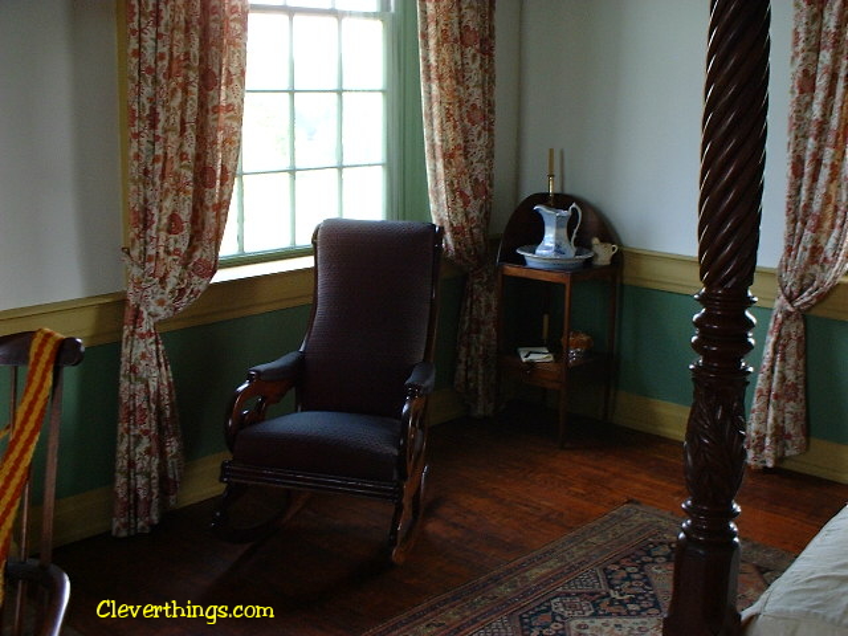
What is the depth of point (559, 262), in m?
4.812
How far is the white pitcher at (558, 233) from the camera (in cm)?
484.0
